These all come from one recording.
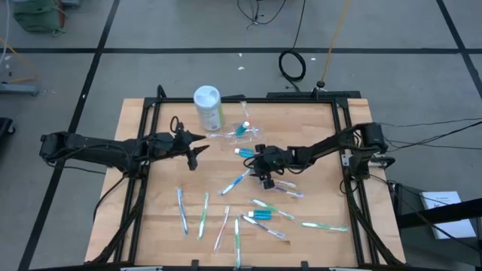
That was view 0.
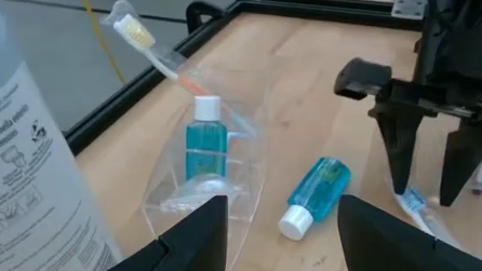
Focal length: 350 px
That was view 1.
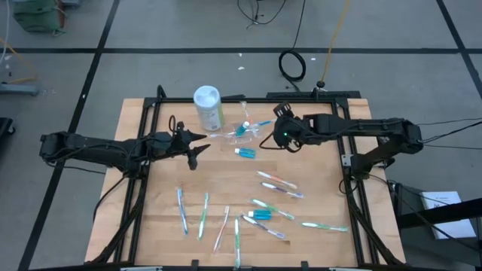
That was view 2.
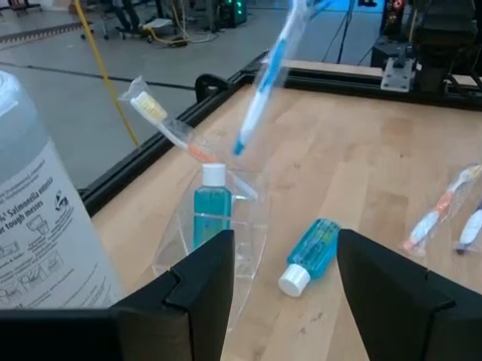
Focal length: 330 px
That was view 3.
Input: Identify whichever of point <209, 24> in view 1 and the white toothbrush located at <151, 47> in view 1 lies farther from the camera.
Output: Point <209, 24> in view 1
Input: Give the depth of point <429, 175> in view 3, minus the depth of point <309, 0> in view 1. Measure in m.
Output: -0.263 m
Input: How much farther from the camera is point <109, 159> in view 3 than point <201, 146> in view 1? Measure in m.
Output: 1.788 m
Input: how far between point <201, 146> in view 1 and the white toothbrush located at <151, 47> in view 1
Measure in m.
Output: 0.091 m
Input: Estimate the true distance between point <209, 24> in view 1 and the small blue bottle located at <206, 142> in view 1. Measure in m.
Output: 0.380 m
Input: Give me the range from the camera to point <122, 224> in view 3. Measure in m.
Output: 0.384 m
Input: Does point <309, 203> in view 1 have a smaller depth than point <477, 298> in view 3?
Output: No
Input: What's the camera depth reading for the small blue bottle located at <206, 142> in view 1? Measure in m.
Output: 0.300 m
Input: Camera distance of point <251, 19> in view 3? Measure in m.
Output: 4.891 m
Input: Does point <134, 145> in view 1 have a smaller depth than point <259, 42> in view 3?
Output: Yes
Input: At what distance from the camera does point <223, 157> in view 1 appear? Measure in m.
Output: 0.313 m
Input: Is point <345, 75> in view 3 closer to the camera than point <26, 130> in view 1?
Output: No
